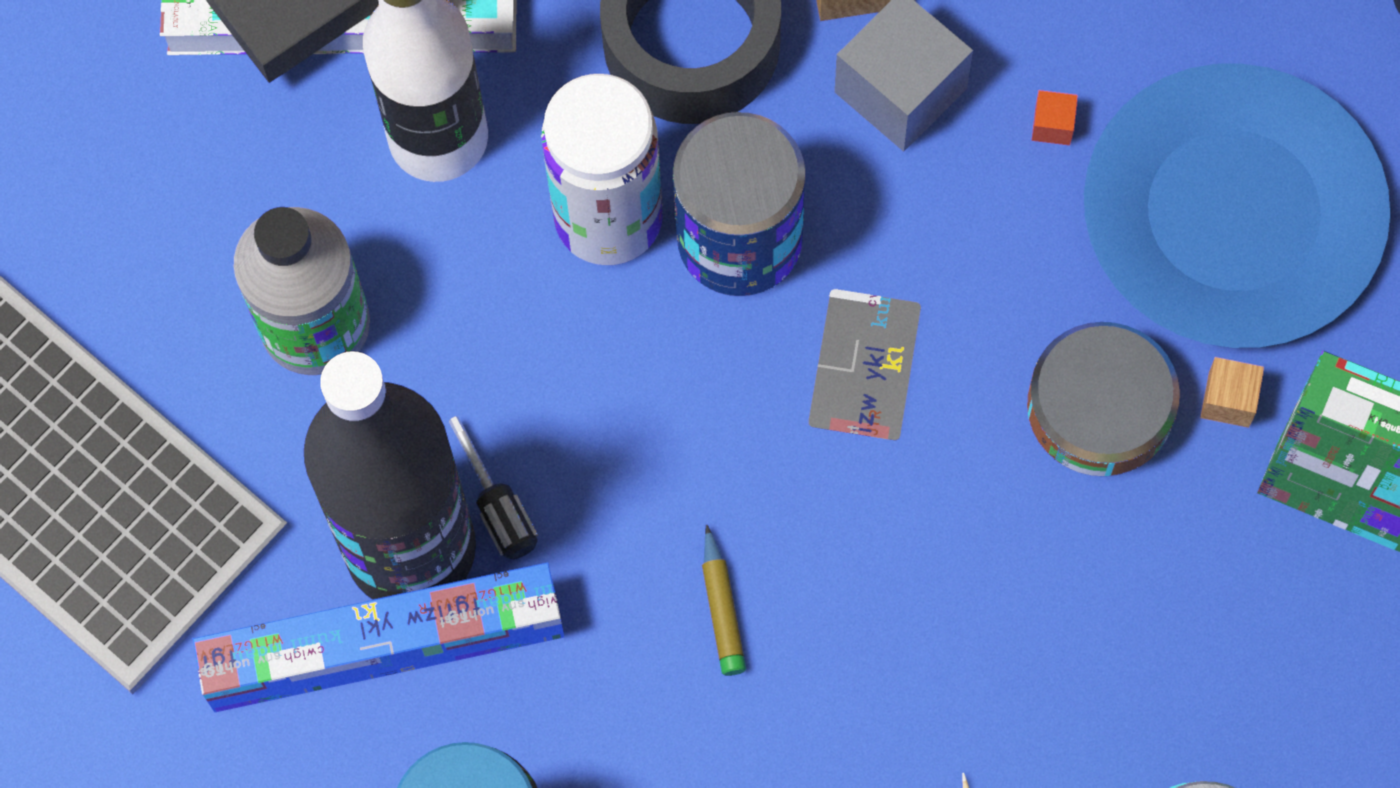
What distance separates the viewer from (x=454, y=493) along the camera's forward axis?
1.824 m

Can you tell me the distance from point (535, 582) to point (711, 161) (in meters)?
0.255

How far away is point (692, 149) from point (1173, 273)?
11.85 inches

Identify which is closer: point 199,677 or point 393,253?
point 199,677

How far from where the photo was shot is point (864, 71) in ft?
6.504

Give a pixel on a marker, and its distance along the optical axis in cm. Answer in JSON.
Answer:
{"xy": [722, 608], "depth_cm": 192.6}

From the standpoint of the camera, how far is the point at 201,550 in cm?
193.9

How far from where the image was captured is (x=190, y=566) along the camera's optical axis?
1.936 metres

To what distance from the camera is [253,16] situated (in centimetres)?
199.8

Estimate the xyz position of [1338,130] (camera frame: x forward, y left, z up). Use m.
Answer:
(2.014, -0.378, 0.156)

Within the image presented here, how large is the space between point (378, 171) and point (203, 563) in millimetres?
263

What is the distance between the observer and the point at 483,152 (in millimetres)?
2029

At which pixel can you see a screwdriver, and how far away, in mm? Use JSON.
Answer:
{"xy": [499, 506], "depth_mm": 1938}

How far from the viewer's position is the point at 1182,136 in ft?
6.631

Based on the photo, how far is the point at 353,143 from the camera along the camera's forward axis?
2.034 metres

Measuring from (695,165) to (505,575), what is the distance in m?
0.253

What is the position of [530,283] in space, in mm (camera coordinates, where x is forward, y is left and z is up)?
(2004, 100, 65)
